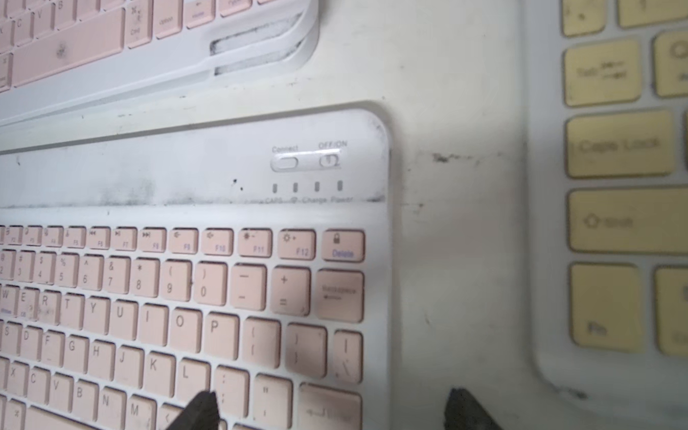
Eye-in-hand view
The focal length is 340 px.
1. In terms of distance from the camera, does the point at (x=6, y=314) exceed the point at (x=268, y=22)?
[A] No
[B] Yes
B
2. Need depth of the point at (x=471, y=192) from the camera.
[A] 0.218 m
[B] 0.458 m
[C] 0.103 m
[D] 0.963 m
C
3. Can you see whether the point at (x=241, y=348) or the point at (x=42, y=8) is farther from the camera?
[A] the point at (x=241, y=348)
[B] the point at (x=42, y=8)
B
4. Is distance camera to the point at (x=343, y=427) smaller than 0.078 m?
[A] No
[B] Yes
A
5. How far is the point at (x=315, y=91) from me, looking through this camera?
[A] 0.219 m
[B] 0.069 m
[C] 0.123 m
C
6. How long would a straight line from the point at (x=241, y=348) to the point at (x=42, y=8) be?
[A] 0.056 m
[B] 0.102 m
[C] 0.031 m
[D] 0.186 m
D
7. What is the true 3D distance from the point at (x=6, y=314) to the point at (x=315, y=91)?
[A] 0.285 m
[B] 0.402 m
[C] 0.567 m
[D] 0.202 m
D
